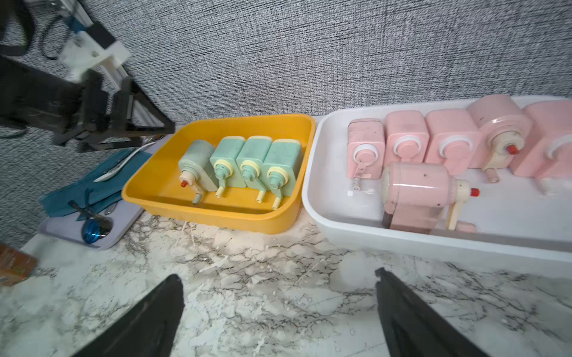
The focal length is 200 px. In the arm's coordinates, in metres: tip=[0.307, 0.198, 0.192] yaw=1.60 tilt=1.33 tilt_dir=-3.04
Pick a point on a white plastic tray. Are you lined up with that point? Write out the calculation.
White plastic tray: pixel (511, 211)
Spot straight below the gripper: below the image
Offset right in the image ≈ 0.267 m
Offset up in the image ≈ 0.132 m
Image right, in the arm's axes = (cos(yaw), sin(yaw)) = (cos(1.60), sin(1.60)) = (-0.029, 1.000)
Image up, in the arm's axes = (-sin(yaw), cos(yaw)) = (-1.000, -0.029)
Move = offset right × image right + offset up × image up = 0.267 × (-0.029, 1.000) + 0.132 × (-1.000, -0.029) = (-0.140, 0.263) m
Target = tip + move = (0.307, 0.198) + (-0.140, 0.263) = (0.167, 0.461) m
Length of the move = √((-0.140)² + 0.263²) = 0.298 m
Lined up (within 0.02 m)? 0.298 ≥ 0.02, so no
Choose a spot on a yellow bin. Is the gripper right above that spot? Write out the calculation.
Yellow bin: pixel (153, 190)
Spot straight below the gripper: below the image
Offset right in the image ≈ -0.320 m
Offset up in the image ≈ 0.264 m
Image right, in the arm's axes = (cos(yaw), sin(yaw)) = (cos(1.60), sin(1.60)) = (-0.029, 1.000)
Image up, in the arm's axes = (-sin(yaw), cos(yaw)) = (-1.000, -0.029)
Move = offset right × image right + offset up × image up = -0.320 × (-0.029, 1.000) + 0.264 × (-1.000, -0.029) = (-0.255, -0.328) m
Target = tip + move = (0.307, 0.198) + (-0.255, -0.328) = (0.052, -0.130) m
Length of the move = √((-0.255)² + (-0.328)²) = 0.415 m
Lined up (within 0.02 m)? 0.415 ≥ 0.02, so no
